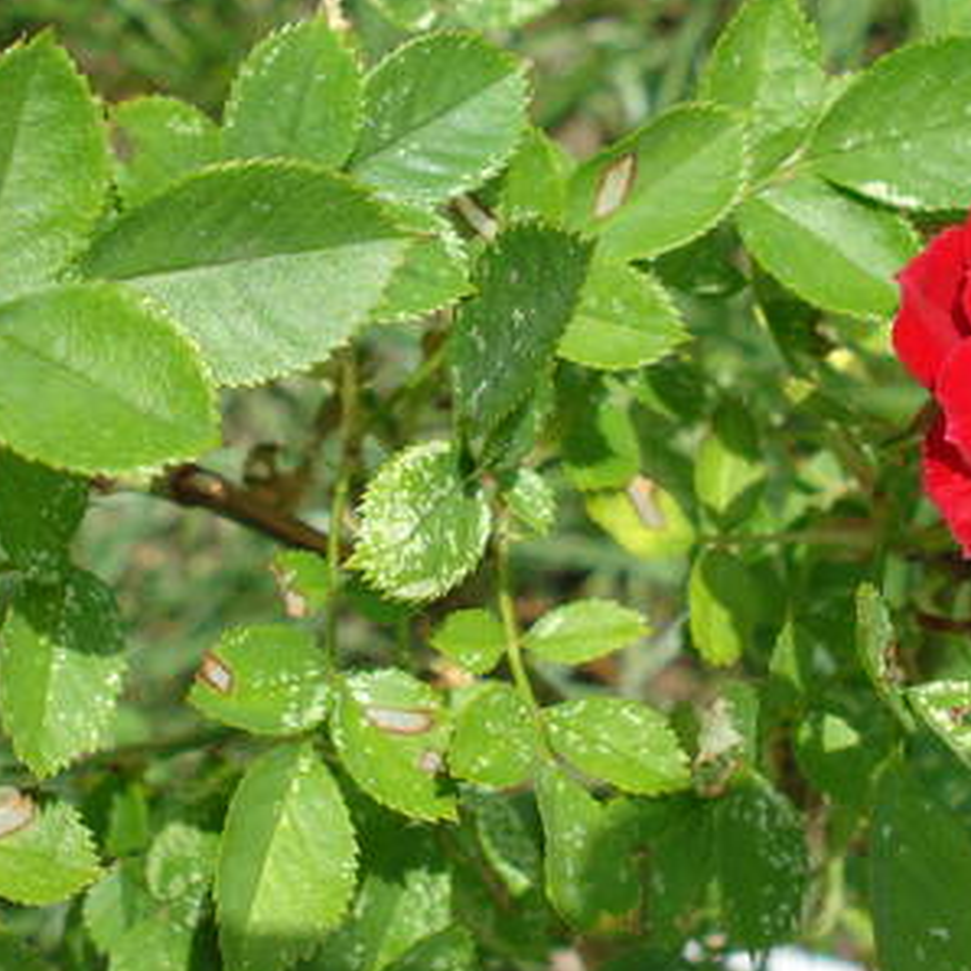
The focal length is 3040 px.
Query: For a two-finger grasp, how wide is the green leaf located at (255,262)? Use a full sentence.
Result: To fit around the green leaf located at (255,262), the fingers should spread 1.0 in.
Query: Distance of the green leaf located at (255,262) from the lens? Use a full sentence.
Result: As far as I can tell, the green leaf located at (255,262) is 13.4 in from the camera.
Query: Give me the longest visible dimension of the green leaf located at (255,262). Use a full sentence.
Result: Along its longest axis, the green leaf located at (255,262) measures 1.4 in.
